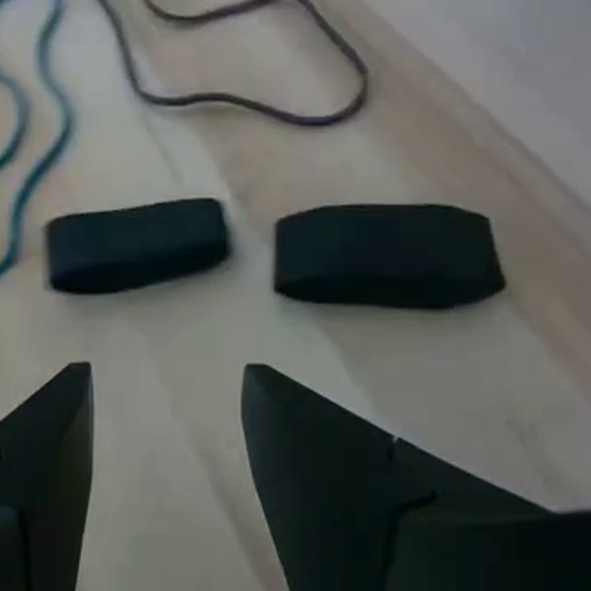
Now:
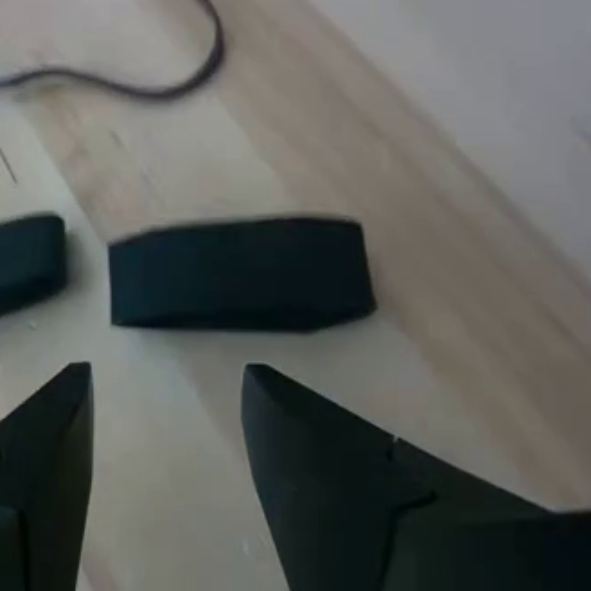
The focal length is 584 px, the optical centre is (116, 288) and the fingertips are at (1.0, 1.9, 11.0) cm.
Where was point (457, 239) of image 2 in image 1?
[563, 245]
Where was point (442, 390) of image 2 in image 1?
[555, 363]
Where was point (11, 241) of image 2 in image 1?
[179, 216]
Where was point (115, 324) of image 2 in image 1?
[273, 288]
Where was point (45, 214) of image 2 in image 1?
[208, 199]
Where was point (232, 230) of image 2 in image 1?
[377, 211]
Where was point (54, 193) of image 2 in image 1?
[215, 188]
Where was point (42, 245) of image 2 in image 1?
[206, 220]
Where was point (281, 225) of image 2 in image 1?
[421, 209]
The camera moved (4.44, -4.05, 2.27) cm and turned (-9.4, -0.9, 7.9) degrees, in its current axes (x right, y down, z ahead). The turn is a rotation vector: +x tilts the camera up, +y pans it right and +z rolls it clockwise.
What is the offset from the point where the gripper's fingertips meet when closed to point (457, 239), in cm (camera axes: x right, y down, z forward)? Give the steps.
In image 1: (563, 245)
Lens distortion: small
Corrected for the turn = (563, 245) rotated by (9.4, 0.9, -7.9) degrees = (576, 80)
Disparity in y = 80 - 239 = -159 px
Pixels from centre = 80 - 288 = -208 px
Depth = (focal length * move down - pixels from centre * move ahead) / disparity = (584 * (-4.05) - (-208) * 2.27) / (-159) = (-2365.2 - (-472.16)) / (-159) = -1893.04 / (-159) = 11.9 cm
Right of the camera = (x - centre x) * depth / focal length = (457 - 116) * 11.9 / 584 = 6.9 cm
Down from the camera = (y - centre y) * depth / focal length = (239 - 288) * 11.9 / 584 = -1.0 cm
Offset = (right, down, depth) - fingertips = (6.9, -1.0, 11.9) - (1.0, 1.9, 11.0) = (5.9, -2.9, 0.9) cm
Between the fingers? no
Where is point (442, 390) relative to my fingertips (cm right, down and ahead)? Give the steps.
In image 1: (555, 363)
Lens distortion: small
Corrected for the turn = (555, 363) rotated by (9.4, 0.9, -7.9) degrees = (570, 205)
Disparity in y = 205 - 390 = -185 px
Pixels from centre = 205 - 288 = -83 px
Depth = (focal length * move down - pixels from centre * move ahead) / disparity = (584 * (-4.05) - (-83) * 2.27) / (-185) = (-2365.2 - (-188.41)) / (-185) = -2176.79 / (-185) = 11.8 cm
Right of the camera = (x - centre x) * depth / focal length = (442 - 116) * 11.8 / 584 = 6.6 cm
Down from the camera = (y - centre y) * depth / focal length = (390 - 288) * 11.8 / 584 = 2.1 cm
Offset = (right, down, depth) - fingertips = (6.6, 2.1, 11.8) - (1.0, 1.9, 11.0) = (5.6, 0.2, 0.8) cm
Between the fingers? no
